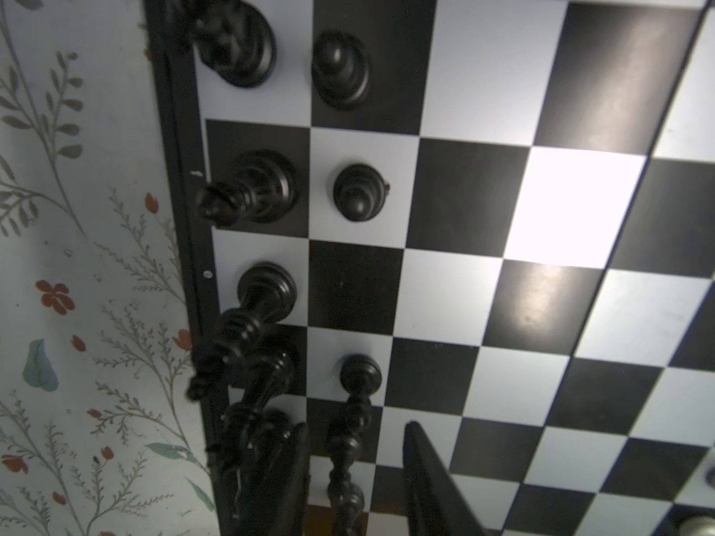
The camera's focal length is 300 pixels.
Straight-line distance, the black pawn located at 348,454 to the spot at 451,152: 11.2 cm.
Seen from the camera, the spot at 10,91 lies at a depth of 10.6 cm.
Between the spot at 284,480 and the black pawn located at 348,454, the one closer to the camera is the spot at 284,480.
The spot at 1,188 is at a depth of 11.8 cm.
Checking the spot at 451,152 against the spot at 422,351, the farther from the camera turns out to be the spot at 422,351.
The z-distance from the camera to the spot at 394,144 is 8.8 cm.
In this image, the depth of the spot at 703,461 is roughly 12.0 cm.
